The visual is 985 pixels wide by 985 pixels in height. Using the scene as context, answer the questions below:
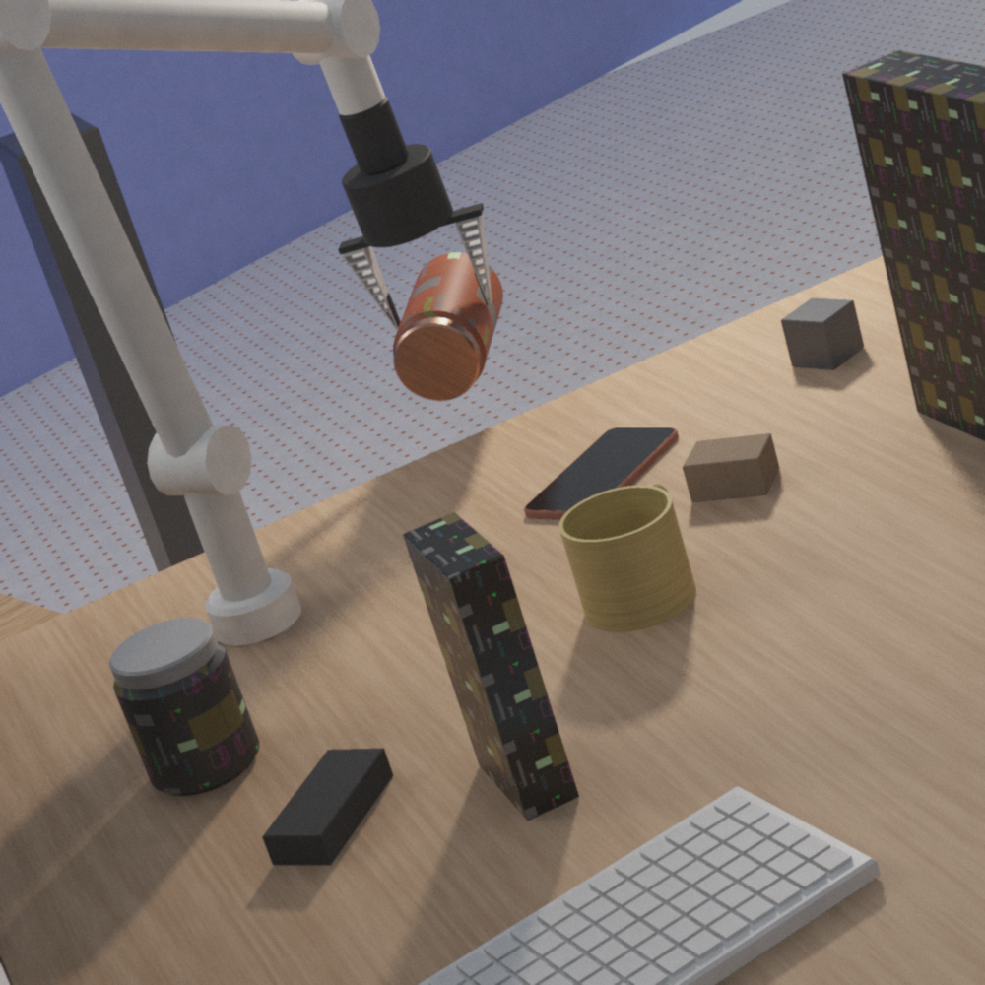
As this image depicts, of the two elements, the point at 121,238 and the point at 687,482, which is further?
the point at 687,482

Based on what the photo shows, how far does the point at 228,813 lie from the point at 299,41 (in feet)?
2.148

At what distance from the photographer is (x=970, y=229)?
5.389 feet

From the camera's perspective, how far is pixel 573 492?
186.3 centimetres

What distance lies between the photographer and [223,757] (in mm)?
1588

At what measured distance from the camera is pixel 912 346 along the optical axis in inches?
70.74

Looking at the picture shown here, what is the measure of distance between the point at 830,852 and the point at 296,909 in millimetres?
348

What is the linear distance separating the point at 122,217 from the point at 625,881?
2.062m

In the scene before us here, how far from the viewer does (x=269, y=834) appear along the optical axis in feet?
4.836

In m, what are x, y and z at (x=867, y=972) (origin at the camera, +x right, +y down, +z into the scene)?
(0.201, 0.258, 1.218)

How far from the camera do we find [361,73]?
1.913 meters

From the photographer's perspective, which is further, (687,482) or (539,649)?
(687,482)

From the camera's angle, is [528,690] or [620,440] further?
[620,440]

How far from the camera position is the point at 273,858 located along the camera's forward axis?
1.481 m

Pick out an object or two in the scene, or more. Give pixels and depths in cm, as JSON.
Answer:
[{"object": "box", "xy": [328, 807], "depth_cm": 148.5}]

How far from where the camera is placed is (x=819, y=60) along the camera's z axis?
6.190m

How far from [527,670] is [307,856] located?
0.196 meters

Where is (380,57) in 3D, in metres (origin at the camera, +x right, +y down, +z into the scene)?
(-0.303, -1.178, 6.150)
